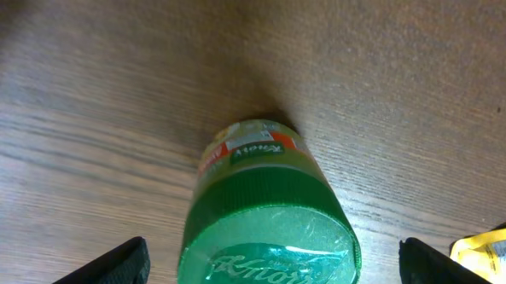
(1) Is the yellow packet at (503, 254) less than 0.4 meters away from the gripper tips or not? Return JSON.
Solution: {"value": true}
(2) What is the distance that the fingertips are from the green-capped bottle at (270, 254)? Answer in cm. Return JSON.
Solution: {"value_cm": 0.3}
